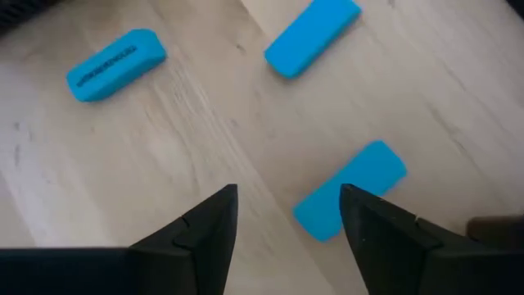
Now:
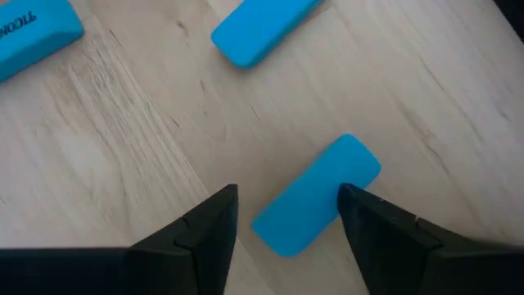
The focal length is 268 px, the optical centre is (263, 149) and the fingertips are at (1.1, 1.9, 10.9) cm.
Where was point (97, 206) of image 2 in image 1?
[175, 190]
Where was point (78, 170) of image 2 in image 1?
[161, 162]
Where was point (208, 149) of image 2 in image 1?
[261, 145]
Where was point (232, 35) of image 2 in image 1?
[281, 52]
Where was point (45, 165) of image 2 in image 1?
[138, 158]
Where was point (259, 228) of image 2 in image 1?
[300, 216]
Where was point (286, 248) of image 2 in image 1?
[322, 233]
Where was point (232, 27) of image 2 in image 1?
[280, 48]
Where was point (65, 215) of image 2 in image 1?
[152, 196]
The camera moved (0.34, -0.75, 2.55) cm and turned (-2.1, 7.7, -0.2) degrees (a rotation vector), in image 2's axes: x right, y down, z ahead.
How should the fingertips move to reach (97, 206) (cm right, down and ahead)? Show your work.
Same point in image 1: (175, 190)
Lens distortion: small
Without the rotation = (175, 190) rotated by (2.1, -7.7, 0.2) degrees = (133, 182)
Disparity in x = 133 - 97 = 36 px
Pixels from centre = 133 - 263 = -130 px
Depth = (focal length * move right - pixels from centre * move ahead) / disparity = (268 * 0.34 - (-130) * 2.55) / 36 = (91.12 - (-331.5)) / 36 = 422.62 / 36 = 11.7 cm
Right of the camera = (x - centre x) * depth / focal length = (97 - 263) * 11.7 / 268 = -7.2 cm
Down from the camera = (y - centre y) * depth / focal length = (206 - 149) * 11.7 / 268 = 2.5 cm
Offset = (right, down, depth) - fingertips = (-7.2, 2.5, 11.7) - (1.1, 1.9, 10.9) = (-8.3, 0.6, 0.8) cm
Between the fingers? no
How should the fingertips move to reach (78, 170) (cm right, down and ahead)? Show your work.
Same point in image 1: (161, 162)
Lens distortion: small
Without the rotation = (161, 162) rotated by (2.1, -7.7, 0.2) degrees = (117, 152)
Disparity in x = 117 - 78 = 39 px
Pixels from centre = 117 - 263 = -146 px
Depth = (focal length * move right - pixels from centre * move ahead) / disparity = (268 * 0.34 - (-146) * 2.55) / 39 = (91.12 - (-372.3)) / 39 = 463.42 / 39 = 11.9 cm
Right of the camera = (x - centre x) * depth / focal length = (78 - 263) * 11.9 / 268 = -8.2 cm
Down from the camera = (y - centre y) * depth / focal length = (170 - 149) * 11.9 / 268 = 0.9 cm
Offset = (right, down, depth) - fingertips = (-8.2, 0.9, 11.9) - (1.1, 1.9, 10.9) = (-9.3, -1.0, 1.0) cm
Between the fingers? no
